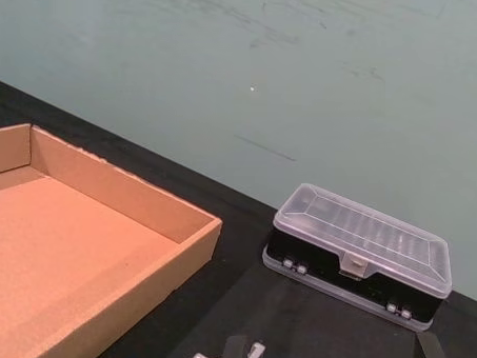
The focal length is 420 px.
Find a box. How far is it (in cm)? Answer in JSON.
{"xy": [381, 264], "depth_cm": 33.2}
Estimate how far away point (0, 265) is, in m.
0.271
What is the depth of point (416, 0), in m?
0.582
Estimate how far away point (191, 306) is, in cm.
29.4
